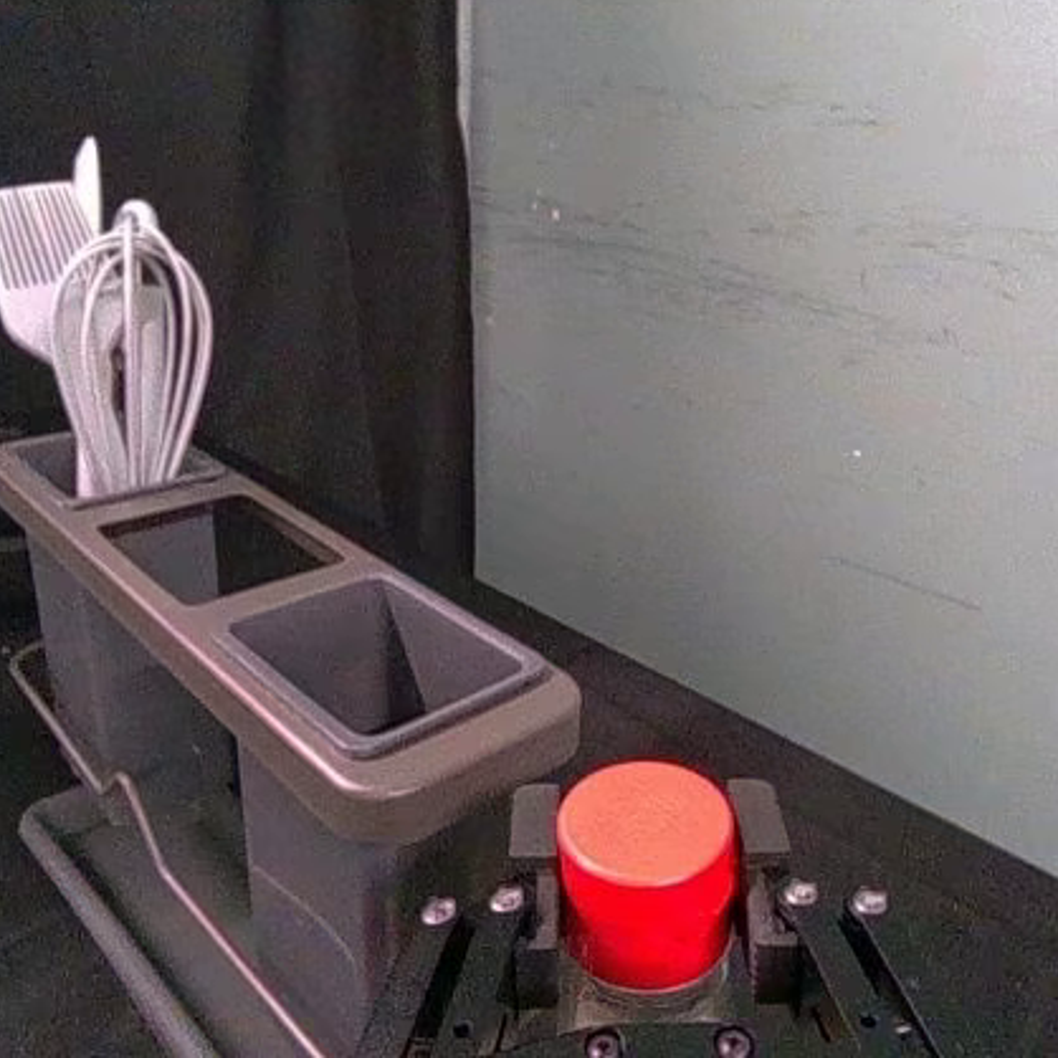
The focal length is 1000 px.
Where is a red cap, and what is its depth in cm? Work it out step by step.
Pixel: (646, 828)
Endpoints: (563, 875), (735, 875)
Span in pixels = 735 - 563 = 172 px
Actual span ≈ 2.4 cm
Depth = focal length × actual span / span in pixels = 1000 × 2.4 / 172 = 14.0 cm
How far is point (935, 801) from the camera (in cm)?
76.4
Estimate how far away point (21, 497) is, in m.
0.299
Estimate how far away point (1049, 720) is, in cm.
68.8
